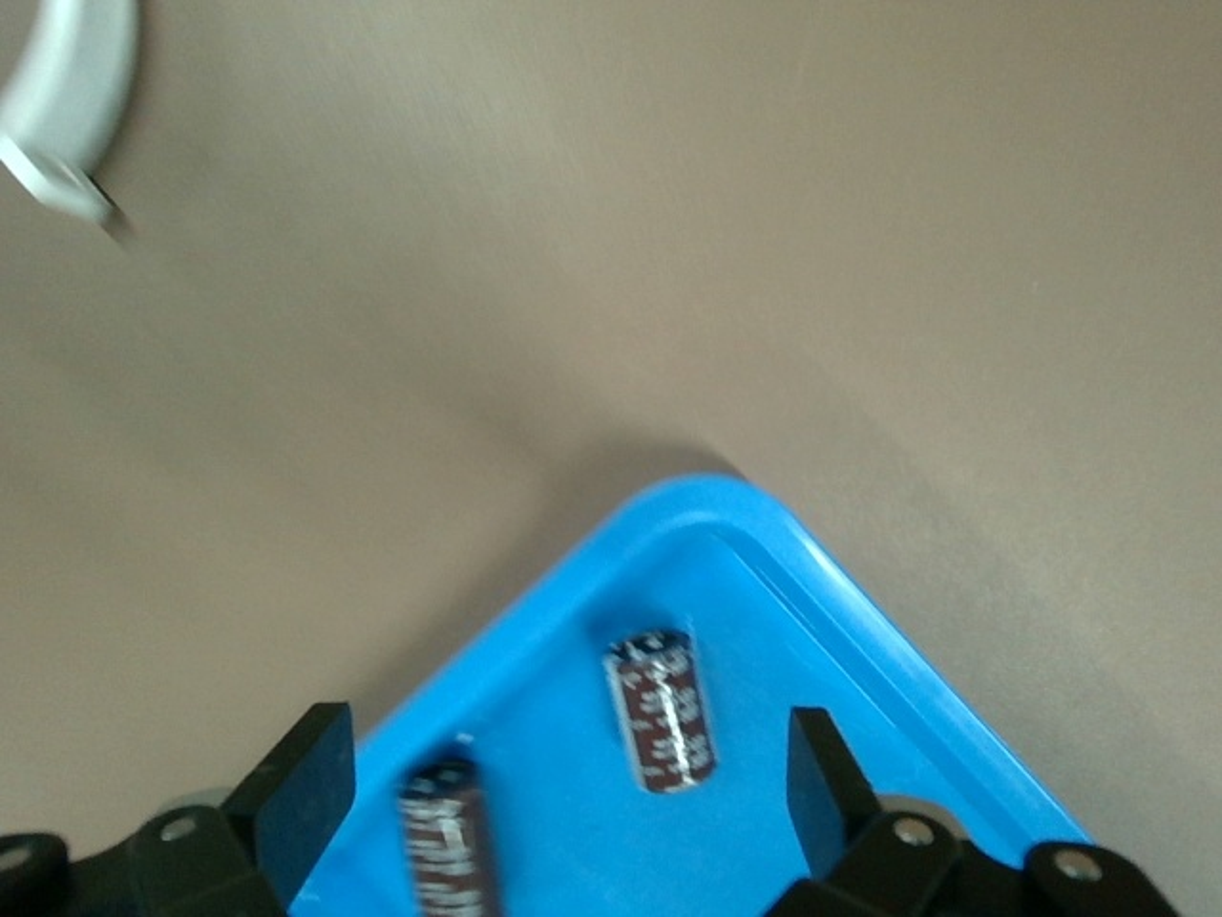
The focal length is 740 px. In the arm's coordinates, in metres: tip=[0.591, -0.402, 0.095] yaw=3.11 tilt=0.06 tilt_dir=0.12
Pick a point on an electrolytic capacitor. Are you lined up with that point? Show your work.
Electrolytic capacitor: at (652, 667)
Spot straight below the gripper: (605, 615)
Error right in the image ≈ 0.016 m
Error up in the image ≈ -0.006 m
Image right, in the arm's axes = (cos(yaw), sin(yaw)) = (cos(3.11), sin(3.11)) = (-1.000, 0.032)
Image up, in the arm's axes = (-sin(yaw), cos(yaw)) = (-0.032, -1.000)
Move = error right · image right + error up · image up = 0.016 · (-1.000, 0.032) + (-0.006) · (-0.032, -1.000) = (-0.016, 0.007) m
Goal = tip + move = (0.591, -0.402) + (-0.016, 0.007) = (0.575, -0.395) m
Length of the move = √((-0.016)² + 0.007²) = 0.017 m
Lined up (within 0.02 m)? 0.017 < 0.02, so yes
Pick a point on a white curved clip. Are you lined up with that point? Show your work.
White curved clip: at (65, 94)
Spot straight below the gripper: (605, 615)
Error right in the image ≈ -0.173 m
Error up in the image ≈ 0.180 m
Image right, in the arm's axes = (cos(yaw), sin(yaw)) = (cos(3.11), sin(3.11)) = (-1.000, 0.032)
Image up, in the arm's axes = (-sin(yaw), cos(yaw)) = (-0.032, -1.000)
Move = error right · image right + error up · image up = -0.173 · (-1.000, 0.032) + 0.180 · (-0.032, -1.000) = (0.167, -0.186) m
Goal = tip + move = (0.591, -0.402) + (0.167, -0.186) = (0.758, -0.588) m
Length of the move = √(0.167² + (-0.186)²) = 0.250 m
Lined up (within 0.02 m)? 0.250 ≥ 0.02, so no
